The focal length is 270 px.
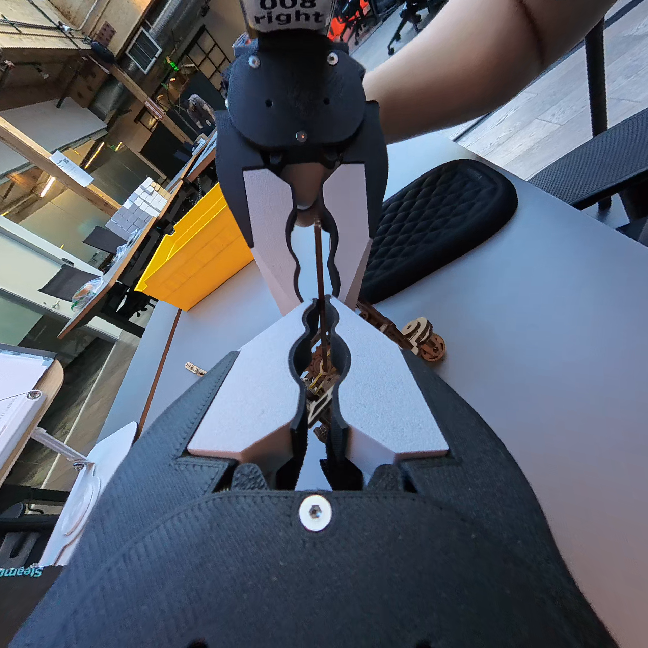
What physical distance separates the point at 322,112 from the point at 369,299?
0.156 m

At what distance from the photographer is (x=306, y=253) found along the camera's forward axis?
0.408 meters

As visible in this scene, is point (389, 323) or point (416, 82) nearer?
point (389, 323)

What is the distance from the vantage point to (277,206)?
14.9 cm

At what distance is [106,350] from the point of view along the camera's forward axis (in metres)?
4.416

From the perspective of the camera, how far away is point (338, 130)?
0.145 meters

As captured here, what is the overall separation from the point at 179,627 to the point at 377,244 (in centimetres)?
28.8

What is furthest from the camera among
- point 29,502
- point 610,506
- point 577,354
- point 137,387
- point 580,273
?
point 29,502

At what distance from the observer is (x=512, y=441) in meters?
0.151

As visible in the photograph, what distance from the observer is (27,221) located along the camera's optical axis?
4245mm

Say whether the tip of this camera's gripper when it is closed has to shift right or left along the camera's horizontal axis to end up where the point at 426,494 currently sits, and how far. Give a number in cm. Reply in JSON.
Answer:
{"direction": "right", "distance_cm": 2.2}

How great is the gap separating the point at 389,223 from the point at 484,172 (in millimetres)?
93

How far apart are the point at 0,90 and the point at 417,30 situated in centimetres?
619.7

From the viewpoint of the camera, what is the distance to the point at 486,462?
0.203ft

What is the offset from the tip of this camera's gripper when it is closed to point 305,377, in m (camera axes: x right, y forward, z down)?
(-0.012, 0.029, 0.050)

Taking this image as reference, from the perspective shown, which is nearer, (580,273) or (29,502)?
(580,273)

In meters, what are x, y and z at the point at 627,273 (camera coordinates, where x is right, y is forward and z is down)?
(0.177, 0.159, -0.029)

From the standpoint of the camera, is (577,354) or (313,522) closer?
(313,522)

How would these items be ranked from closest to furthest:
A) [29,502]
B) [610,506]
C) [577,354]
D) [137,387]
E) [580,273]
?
[610,506] → [577,354] → [580,273] → [137,387] → [29,502]

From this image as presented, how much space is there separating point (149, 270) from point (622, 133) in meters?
0.782

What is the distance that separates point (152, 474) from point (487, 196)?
0.920 ft

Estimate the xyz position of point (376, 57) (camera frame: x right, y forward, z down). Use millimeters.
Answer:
(683, 3514, -3440)

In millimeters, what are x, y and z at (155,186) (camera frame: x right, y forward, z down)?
(-1937, 3124, -1584)

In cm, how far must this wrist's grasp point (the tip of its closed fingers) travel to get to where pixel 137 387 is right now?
55.3

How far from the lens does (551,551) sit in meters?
0.048

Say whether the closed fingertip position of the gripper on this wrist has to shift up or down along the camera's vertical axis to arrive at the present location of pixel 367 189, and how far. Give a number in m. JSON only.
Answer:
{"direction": "up", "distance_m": 0.061}

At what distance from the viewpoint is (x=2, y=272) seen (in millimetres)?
3556
